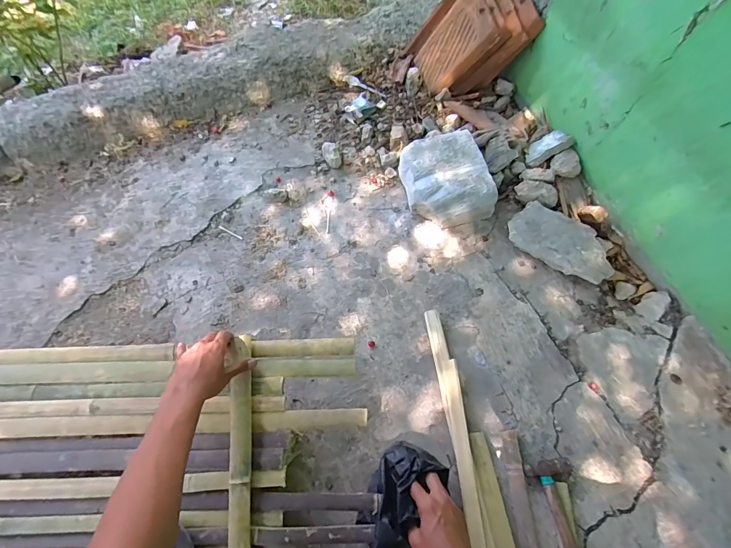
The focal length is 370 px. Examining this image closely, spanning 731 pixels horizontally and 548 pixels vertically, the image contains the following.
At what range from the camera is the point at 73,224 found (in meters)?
0.992

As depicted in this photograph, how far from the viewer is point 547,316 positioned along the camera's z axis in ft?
2.717

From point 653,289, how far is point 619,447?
0.377m

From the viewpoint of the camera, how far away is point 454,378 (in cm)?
73.2

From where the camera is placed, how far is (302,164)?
3.556ft

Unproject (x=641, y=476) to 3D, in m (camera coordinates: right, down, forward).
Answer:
(0.493, 0.362, 0.665)

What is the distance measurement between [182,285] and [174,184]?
33.8cm

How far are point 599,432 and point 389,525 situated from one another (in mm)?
437

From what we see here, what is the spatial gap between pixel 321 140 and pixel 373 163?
0.187 meters

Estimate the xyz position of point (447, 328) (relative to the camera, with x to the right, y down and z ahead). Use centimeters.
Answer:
(18.0, 12.1, 81.9)

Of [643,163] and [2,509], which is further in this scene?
[643,163]

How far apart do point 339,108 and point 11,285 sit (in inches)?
39.12

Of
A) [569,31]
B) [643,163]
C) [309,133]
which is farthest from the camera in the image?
[309,133]

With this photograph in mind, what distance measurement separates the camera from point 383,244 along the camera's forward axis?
94.1cm

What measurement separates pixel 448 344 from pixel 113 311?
77.0 cm

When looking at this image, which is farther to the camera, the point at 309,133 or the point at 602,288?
the point at 309,133

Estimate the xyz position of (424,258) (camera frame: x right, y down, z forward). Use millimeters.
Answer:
(145, -38, 916)

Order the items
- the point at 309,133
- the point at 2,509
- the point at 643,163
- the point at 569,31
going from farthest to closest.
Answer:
1. the point at 309,133
2. the point at 569,31
3. the point at 643,163
4. the point at 2,509

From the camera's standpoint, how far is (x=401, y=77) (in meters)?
1.199

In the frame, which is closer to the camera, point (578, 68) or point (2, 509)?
point (2, 509)

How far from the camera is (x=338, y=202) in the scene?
102.3 centimetres

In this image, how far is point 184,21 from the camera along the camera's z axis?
2.233 m

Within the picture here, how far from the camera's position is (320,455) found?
68.9 cm
